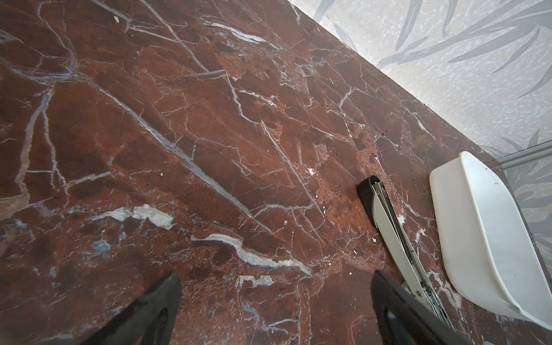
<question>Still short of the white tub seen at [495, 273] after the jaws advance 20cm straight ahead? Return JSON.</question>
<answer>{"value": false}</answer>
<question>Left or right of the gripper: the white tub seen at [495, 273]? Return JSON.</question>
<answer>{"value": "right"}</answer>
